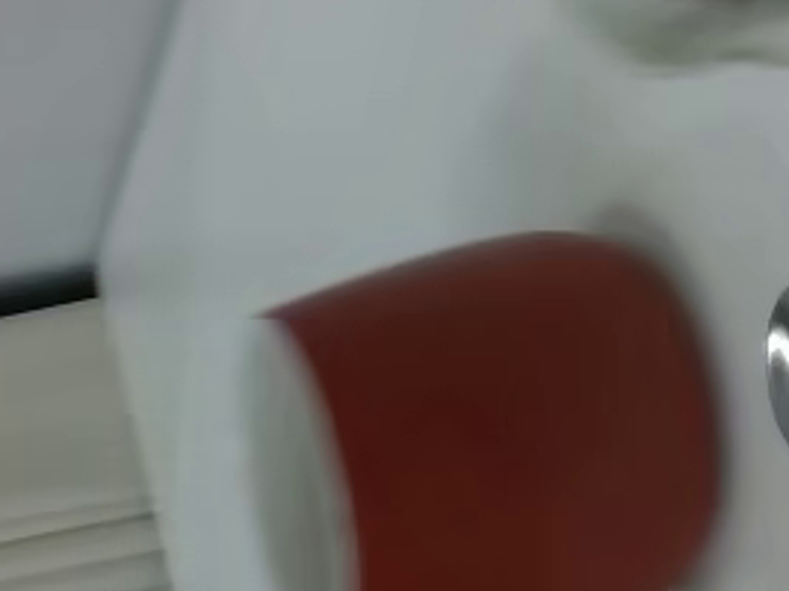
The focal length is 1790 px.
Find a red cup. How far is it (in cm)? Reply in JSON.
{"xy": [483, 418], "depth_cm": 36.2}
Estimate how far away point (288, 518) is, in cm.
41.9
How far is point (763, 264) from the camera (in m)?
0.363
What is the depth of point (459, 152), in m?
0.498
